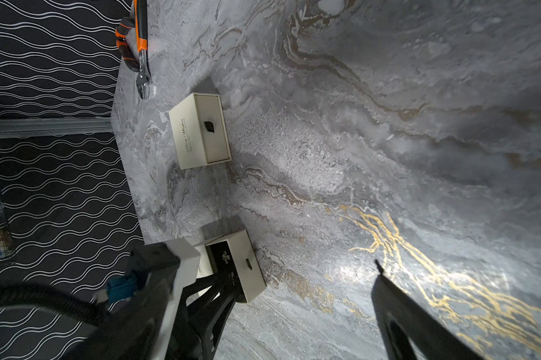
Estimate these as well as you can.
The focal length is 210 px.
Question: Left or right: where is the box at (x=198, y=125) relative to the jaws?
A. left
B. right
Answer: A

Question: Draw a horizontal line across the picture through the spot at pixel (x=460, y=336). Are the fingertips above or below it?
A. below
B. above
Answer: B

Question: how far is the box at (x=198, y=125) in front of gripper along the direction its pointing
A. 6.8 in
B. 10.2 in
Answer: A

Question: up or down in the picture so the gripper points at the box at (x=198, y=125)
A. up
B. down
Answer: A

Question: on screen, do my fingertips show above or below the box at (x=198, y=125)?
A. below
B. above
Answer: A

